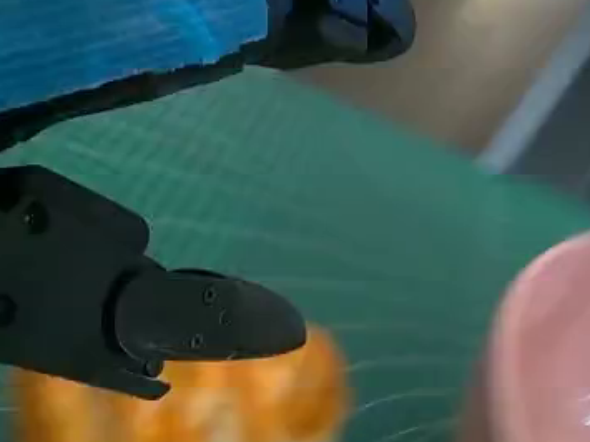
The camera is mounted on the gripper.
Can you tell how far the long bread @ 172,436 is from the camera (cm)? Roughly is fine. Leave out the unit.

20

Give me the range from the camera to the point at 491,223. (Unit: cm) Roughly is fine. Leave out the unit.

39

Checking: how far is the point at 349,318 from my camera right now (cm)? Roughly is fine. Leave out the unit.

31

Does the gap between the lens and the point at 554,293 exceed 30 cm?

nope

